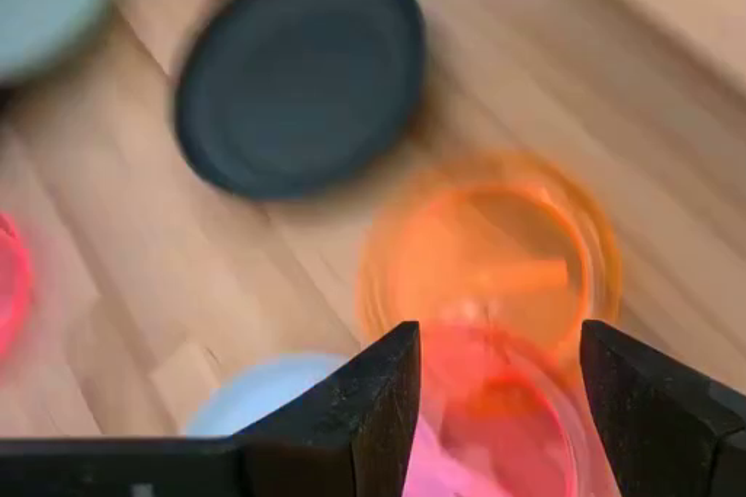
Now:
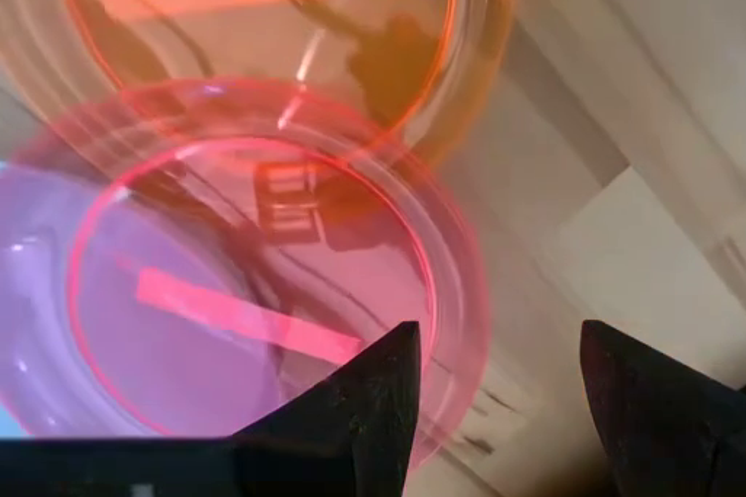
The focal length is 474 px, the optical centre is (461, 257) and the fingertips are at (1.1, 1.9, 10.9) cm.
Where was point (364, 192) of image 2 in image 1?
[531, 393]
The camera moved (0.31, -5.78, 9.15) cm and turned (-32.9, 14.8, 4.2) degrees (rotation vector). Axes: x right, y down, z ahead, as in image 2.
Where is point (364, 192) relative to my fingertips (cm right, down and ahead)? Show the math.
Match in image 1: (531, 393)
Lens distortion: small
Corrected for the turn = (531, 393) rotated by (32.9, -14.8, -4.2) degrees = (404, 111)
Parallax in y = 111 - 192 = -81 px
Pixels from centre = 111 - 257 = -146 px
Depth = (focal length * move down - pixels from centre * move ahead) / parallax = (474 * (-5.78) - (-146) * 9.15) / (-81) = (-2739.72 - (-1335.9)) / (-81) = -1403.82 / (-81) = 17.3 cm
Right of the camera = (x - centre x) * depth / focal length = (364 - 461) * 17.3 / 474 = -3.5 cm
Down from the camera = (y - centre y) * depth / focal length = (192 - 257) * 17.3 / 474 = -2.4 cm
From the fingertips = (right, down, depth) - fingertips = (-3.5, -2.4, 17.3) - (1.1, 1.9, 10.9) = (-4.6, -4.3, 6.4) cm
Between the fingers? no
